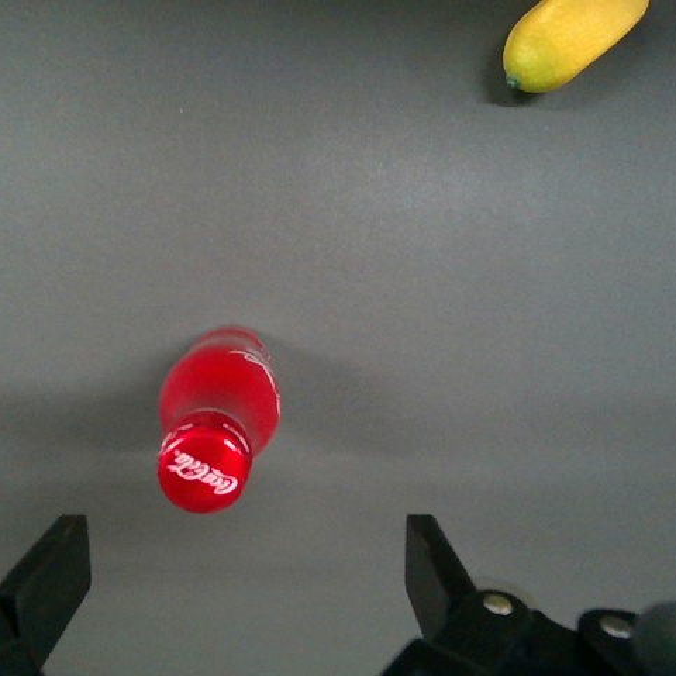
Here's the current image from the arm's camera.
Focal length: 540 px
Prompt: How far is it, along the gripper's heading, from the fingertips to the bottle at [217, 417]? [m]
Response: 0.016 metres

